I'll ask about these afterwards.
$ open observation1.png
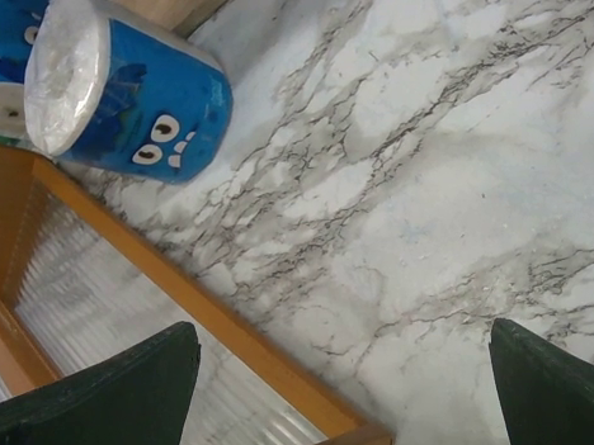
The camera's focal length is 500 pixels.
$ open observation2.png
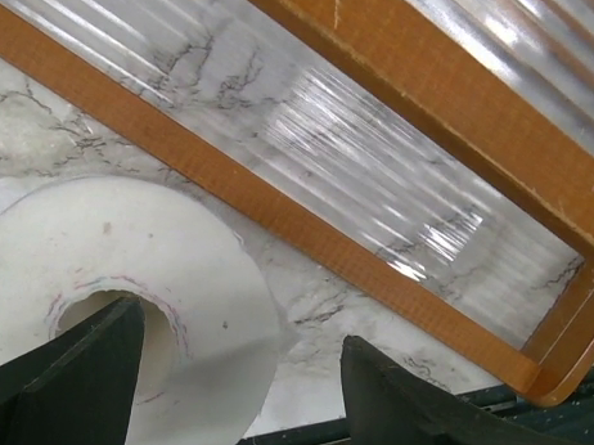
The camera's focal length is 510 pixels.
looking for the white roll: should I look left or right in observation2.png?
Left
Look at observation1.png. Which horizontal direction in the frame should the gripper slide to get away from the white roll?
Right
